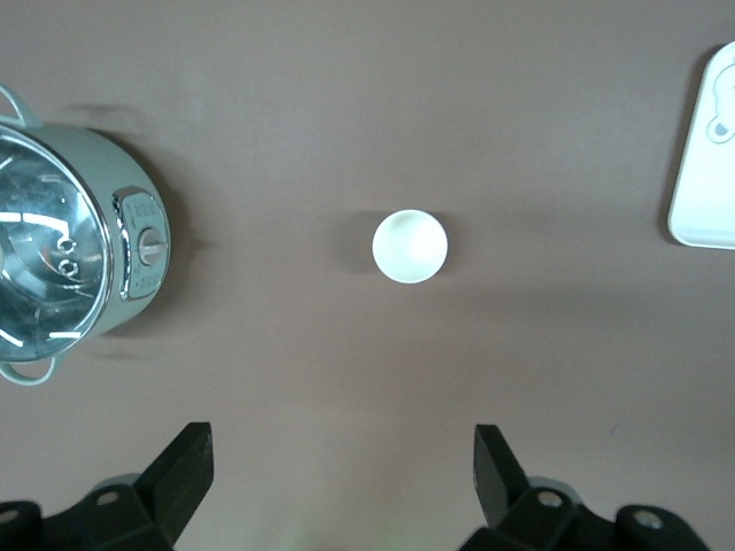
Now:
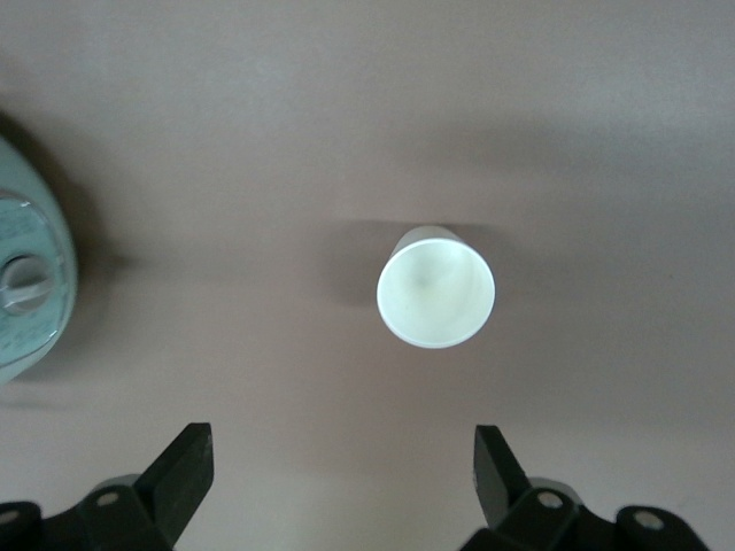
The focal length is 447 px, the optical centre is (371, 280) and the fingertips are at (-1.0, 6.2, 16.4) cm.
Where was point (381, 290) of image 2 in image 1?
[375, 248]
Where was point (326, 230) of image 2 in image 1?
[338, 218]
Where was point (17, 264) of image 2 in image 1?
[147, 232]
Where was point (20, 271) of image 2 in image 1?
[148, 236]
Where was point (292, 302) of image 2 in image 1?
[314, 270]
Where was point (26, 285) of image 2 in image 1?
[151, 245]
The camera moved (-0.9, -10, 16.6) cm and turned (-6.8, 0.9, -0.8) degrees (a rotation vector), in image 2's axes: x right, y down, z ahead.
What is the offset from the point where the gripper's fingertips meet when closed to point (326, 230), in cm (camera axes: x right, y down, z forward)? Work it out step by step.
Match in image 1: (338, 218)
Lens distortion: small
Without the rotation = (338, 218) rotated by (6.8, -0.9, 0.8) degrees = (331, 162)
Shift in y = 162 − 230 = -68 px
Pixels from centre = 162 − 280 = -118 px
Depth = (focal length × move down − pixels from centre × move ahead) / shift = (447 × (-10) − (-118) × 16.6) / (-68) = (-4470 − (-1958.8)) / (-68) = -2511.2 / (-68) = 36.9 cm
Right of the camera = (x − centre x) × depth / focal length = (326 − 371) × 36.9 / 447 = -3.7 cm
Down from the camera = (y − centre y) × depth / focal length = (230 − 280) × 36.9 / 447 = -4.1 cm
From the fingertips = (right, down, depth) − fingertips = (-3.7, -4.1, 36.9) − (-1.0, 6.2, 16.4) = (-2.7, -10.3, 20.5) cm
If I closed now, would that point be between the fingertips? no
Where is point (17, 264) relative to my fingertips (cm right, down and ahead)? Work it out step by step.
Match in image 1: (147, 232)
Lens distortion: small
Without the rotation = (147, 232) rotated by (6.8, -0.9, 0.8) degrees = (134, 173)
Shift in x = 134 − 17 = 117 px
Pixels from centre = 134 − 371 = -237 px
Depth = (focal length × move right − pixels from centre × move ahead) / shift = (447 × (-0.9) − (-237) × 16.6) / 117 = (-402.3 − (-3934.2)) / 117 = 3531.9 / 117 = 30.2 cm
Right of the camera ≈ -24.2 cm
Down from the camera ≈ -1.1 cm
From the fingertips = (right, down, depth) − fingertips = (-24.2, -1.1, 30.2) − (-1.0, 6.2, 16.4) = (-23.2, -7.3, 13.8) cm
If I closed now, would that point be between the fingertips? no
